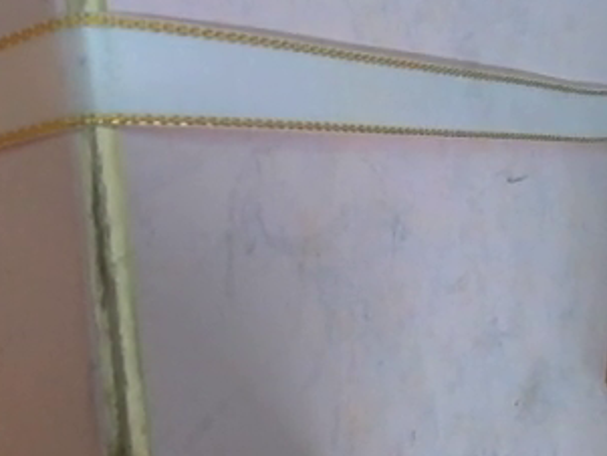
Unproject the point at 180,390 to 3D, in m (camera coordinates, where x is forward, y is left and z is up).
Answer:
(0.075, 0.012, -0.016)

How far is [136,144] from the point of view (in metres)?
0.07

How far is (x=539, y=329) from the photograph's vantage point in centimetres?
14.2

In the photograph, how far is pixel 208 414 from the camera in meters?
0.08

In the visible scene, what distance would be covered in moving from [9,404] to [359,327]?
4.4 centimetres

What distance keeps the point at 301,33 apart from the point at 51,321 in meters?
0.04

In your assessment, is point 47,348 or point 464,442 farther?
point 464,442

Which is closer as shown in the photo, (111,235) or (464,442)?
(111,235)

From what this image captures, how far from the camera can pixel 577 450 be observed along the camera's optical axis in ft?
0.50

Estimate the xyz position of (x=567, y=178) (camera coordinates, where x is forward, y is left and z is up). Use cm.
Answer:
(15.3, -4.7, 0.9)

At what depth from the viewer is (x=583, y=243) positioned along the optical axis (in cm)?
15.8

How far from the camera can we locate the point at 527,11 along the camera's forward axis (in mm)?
142

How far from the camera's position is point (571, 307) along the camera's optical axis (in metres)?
0.15

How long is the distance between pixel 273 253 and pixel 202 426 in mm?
21

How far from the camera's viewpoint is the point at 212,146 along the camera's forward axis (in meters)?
0.08

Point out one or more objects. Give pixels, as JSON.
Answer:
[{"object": "white ribbon band", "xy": [329, 75]}]

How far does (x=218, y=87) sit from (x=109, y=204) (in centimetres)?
1.9

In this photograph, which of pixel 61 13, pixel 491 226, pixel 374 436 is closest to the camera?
pixel 61 13
